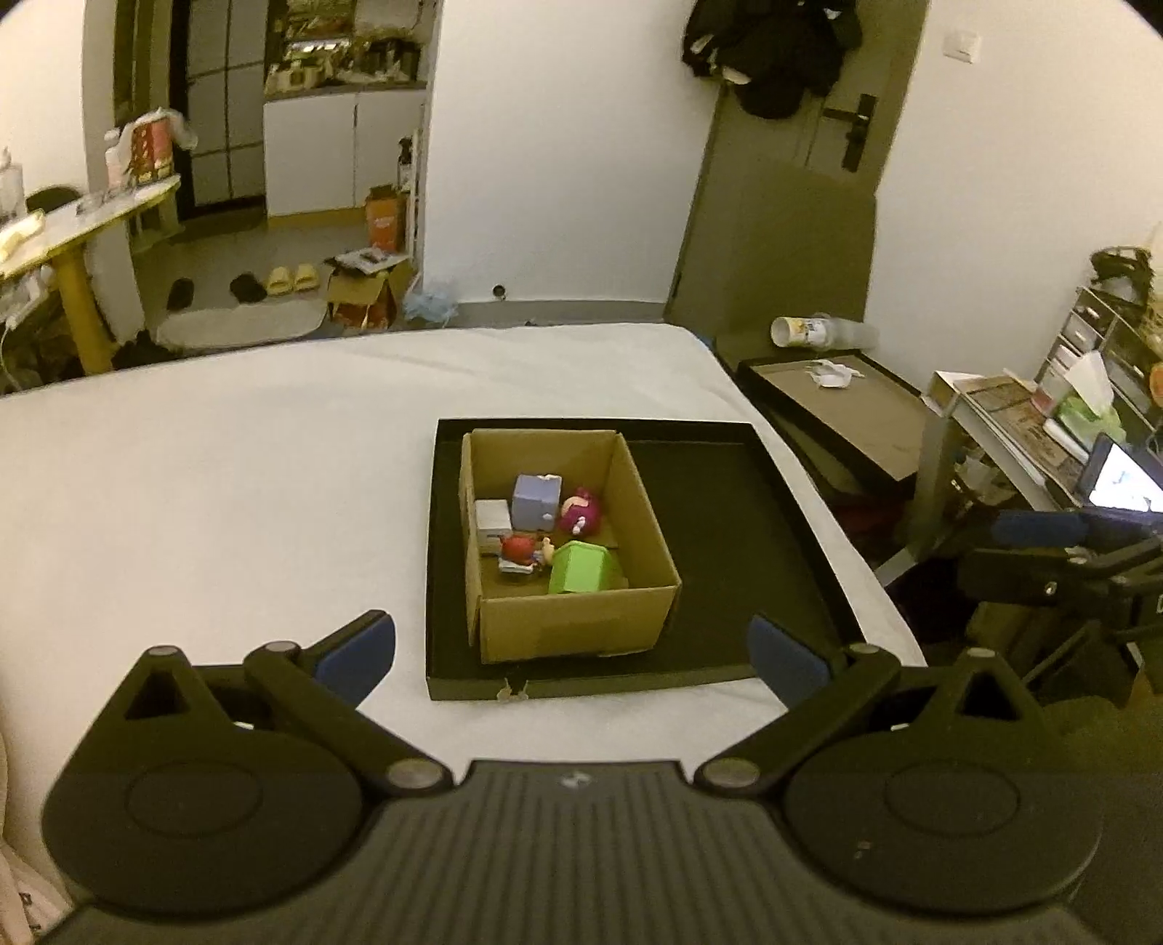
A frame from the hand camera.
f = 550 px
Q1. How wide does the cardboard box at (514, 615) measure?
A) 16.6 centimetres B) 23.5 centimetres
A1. A

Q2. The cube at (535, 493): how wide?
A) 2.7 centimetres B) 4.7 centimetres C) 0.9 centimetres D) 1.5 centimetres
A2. B

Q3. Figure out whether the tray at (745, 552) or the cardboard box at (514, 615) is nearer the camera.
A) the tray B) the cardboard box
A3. B

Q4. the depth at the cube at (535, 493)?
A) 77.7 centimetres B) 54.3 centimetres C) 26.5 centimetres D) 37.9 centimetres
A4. B

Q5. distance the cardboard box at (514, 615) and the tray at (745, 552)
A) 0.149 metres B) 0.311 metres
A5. B

